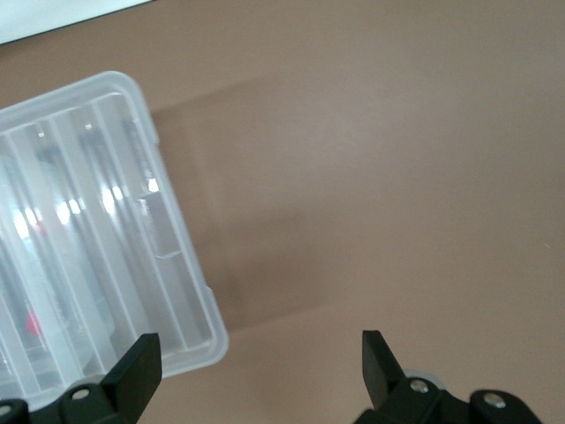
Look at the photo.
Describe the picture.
A see-through plastic box with long compartments sits on a brown surface at the left, with two black gripper fingers at the bottom edge.
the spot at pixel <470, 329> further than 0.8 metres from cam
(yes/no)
no
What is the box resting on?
A plain brown surface.
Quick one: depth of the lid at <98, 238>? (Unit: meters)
approximately 0.535 metres
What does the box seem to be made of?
It seems to be made of clear plastic.
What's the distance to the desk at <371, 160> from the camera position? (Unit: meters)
approximately 0.588 metres
